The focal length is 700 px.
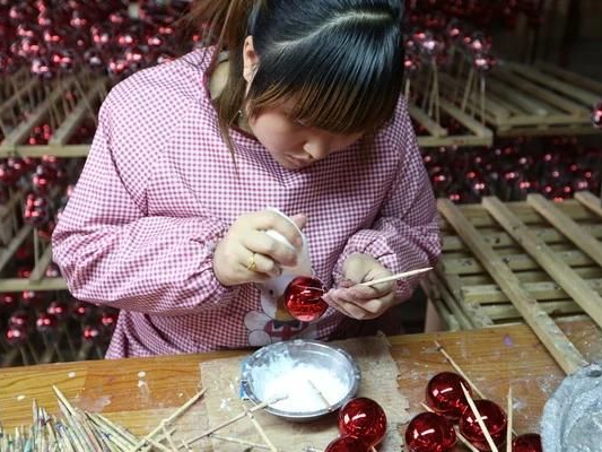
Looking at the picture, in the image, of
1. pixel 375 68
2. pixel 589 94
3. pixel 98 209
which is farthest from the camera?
pixel 589 94

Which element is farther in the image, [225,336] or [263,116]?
[225,336]

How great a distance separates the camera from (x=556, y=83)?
2517mm

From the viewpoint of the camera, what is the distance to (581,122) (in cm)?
216

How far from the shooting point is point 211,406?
1041 mm

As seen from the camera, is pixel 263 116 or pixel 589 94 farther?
pixel 589 94

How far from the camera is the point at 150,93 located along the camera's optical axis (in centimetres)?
122

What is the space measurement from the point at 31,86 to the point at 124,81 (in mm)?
916

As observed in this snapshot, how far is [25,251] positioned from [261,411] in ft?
4.43

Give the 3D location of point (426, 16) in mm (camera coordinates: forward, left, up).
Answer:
(2120, -383, 640)

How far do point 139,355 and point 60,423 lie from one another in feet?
1.27

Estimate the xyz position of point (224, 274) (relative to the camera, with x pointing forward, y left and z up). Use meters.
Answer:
(1.05, 0.12, -0.07)

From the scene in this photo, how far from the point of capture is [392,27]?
0.98 metres

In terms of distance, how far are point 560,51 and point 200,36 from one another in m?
2.65

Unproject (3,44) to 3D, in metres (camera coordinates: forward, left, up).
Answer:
(1.85, 0.78, 0.48)

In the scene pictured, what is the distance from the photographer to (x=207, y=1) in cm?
111

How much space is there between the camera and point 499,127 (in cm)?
210

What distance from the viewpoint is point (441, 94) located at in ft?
7.78

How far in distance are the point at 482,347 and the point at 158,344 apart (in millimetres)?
606

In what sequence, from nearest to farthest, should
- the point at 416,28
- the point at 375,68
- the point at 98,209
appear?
the point at 375,68
the point at 98,209
the point at 416,28

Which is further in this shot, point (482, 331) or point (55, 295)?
point (55, 295)

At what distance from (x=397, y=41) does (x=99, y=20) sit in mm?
1268

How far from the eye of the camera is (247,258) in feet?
3.27
